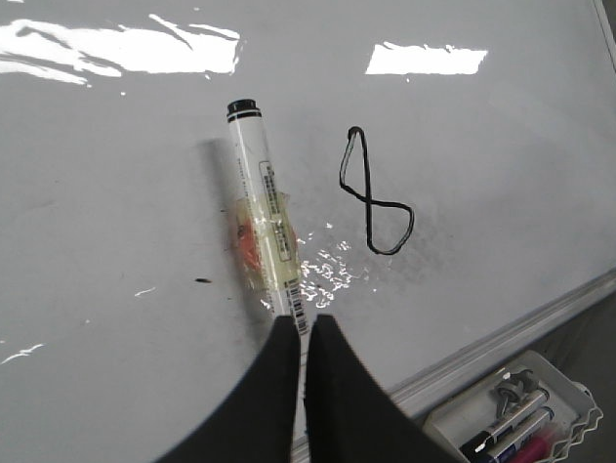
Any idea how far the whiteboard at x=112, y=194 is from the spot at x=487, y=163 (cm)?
28.1 cm
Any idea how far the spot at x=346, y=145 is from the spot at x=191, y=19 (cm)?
10.6 cm
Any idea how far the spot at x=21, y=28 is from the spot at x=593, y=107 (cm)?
52.8 cm
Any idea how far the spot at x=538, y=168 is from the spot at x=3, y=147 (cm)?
39.2 cm
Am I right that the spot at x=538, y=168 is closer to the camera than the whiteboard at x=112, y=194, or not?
no
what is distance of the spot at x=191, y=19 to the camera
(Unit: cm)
22.9 cm
